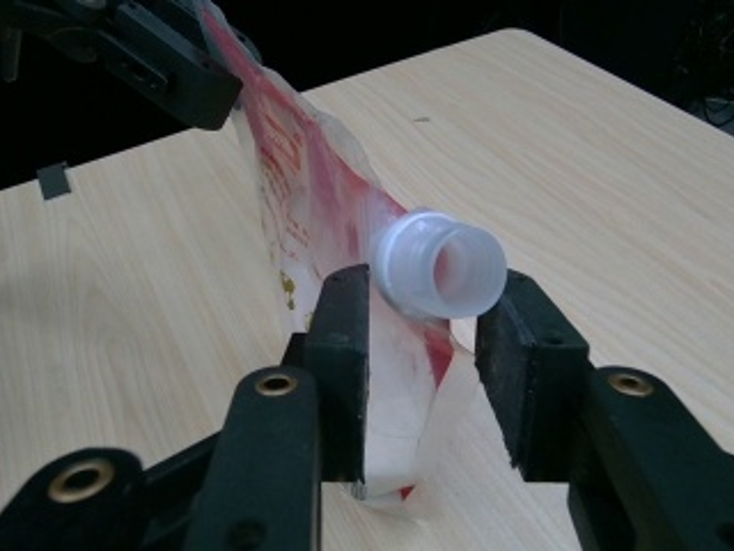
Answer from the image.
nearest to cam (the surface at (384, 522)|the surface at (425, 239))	The surface at (425, 239).
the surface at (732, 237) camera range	35.5 centimeters.
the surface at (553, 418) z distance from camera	7.6 centimeters.
